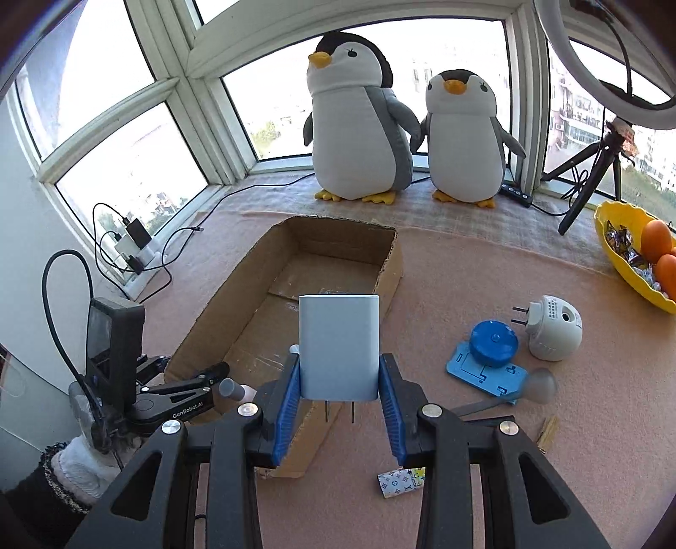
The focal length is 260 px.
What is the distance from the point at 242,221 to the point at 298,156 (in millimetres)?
248

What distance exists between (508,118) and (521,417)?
44.7 centimetres

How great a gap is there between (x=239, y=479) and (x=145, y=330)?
18.07 inches

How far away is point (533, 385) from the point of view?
0.173 meters

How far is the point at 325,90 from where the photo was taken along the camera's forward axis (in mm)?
306

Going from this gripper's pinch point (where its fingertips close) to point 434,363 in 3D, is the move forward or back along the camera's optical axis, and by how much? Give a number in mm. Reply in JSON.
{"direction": "forward", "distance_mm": 103}

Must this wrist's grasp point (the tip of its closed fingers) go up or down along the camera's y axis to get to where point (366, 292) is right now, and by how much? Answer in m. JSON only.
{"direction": "up", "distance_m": 0.038}

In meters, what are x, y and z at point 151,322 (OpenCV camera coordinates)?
(-0.338, 0.053, 0.379)

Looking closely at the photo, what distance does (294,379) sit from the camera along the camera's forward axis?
96mm

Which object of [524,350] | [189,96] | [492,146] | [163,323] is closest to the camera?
[524,350]

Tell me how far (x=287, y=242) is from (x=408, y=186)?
0.224 metres

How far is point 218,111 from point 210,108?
26mm

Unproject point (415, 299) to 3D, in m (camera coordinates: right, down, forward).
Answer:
(0.085, 0.007, 0.282)

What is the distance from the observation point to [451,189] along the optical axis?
0.356m

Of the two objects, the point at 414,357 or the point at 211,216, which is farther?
the point at 211,216

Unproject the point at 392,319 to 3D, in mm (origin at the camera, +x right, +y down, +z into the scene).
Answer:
(57, 28, 274)

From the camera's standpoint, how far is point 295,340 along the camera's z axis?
0.281m

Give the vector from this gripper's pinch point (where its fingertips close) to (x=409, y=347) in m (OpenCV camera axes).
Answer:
(0.068, 0.018, 0.120)

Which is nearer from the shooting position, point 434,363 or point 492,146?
point 434,363

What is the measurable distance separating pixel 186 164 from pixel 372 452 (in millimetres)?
769

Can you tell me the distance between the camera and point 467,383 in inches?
8.19

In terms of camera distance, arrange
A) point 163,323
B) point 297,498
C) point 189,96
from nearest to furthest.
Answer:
point 297,498 → point 163,323 → point 189,96

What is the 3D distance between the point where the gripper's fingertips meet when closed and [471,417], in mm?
149

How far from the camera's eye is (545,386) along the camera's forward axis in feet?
0.551

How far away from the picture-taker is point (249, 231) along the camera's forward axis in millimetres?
462

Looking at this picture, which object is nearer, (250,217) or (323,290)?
(323,290)

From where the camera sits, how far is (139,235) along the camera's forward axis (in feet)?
1.479
